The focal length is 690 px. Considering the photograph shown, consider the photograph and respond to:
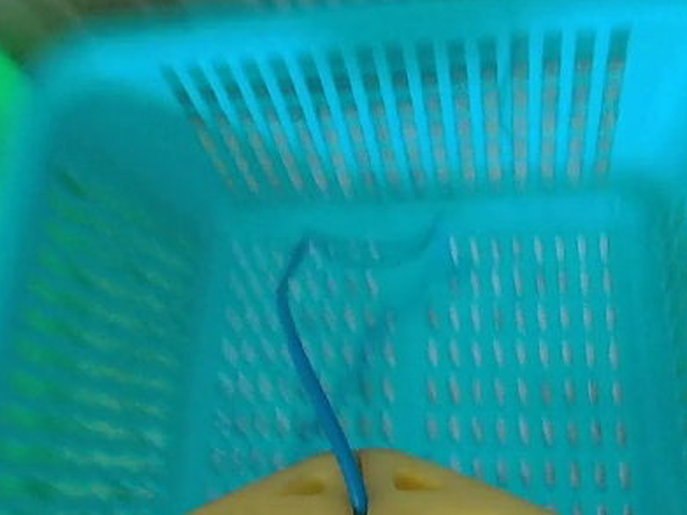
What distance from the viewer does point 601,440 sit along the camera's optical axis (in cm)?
26.4

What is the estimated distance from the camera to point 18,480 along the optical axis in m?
0.225

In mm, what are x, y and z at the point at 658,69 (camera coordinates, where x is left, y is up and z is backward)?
(-106, 63, -225)

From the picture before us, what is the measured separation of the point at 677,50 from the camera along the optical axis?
216 mm

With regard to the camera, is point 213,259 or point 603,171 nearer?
point 603,171

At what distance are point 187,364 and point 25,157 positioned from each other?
0.366 ft

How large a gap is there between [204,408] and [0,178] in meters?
0.127

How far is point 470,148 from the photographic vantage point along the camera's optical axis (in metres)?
0.275

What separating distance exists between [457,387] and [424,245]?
0.208 feet

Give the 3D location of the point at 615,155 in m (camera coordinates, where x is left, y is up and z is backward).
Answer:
(-0.108, 0.040, -0.268)

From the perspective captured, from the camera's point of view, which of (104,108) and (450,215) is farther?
(450,215)

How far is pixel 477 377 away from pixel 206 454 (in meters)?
0.118

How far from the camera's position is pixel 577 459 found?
263 millimetres

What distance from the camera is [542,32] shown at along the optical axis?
219mm

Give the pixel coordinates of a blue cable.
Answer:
(310, 382)

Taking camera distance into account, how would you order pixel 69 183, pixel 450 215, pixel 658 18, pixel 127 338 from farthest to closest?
pixel 450 215, pixel 127 338, pixel 69 183, pixel 658 18

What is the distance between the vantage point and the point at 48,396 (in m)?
0.239

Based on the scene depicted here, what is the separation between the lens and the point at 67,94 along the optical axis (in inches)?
9.79

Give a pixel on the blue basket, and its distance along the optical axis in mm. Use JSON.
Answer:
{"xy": [97, 327], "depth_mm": 261}
